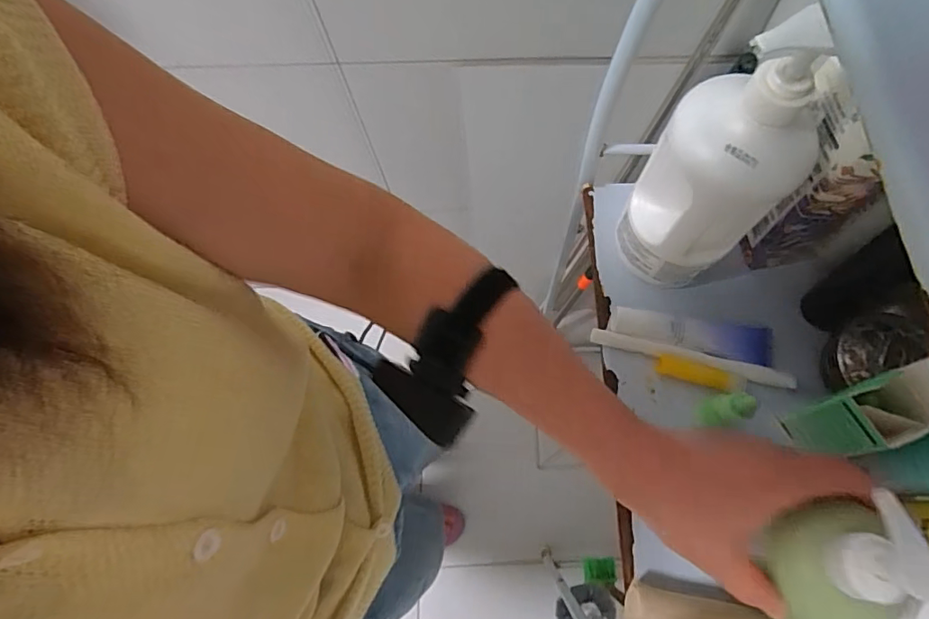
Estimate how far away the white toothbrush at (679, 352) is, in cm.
44.8
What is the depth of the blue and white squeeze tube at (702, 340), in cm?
45.2
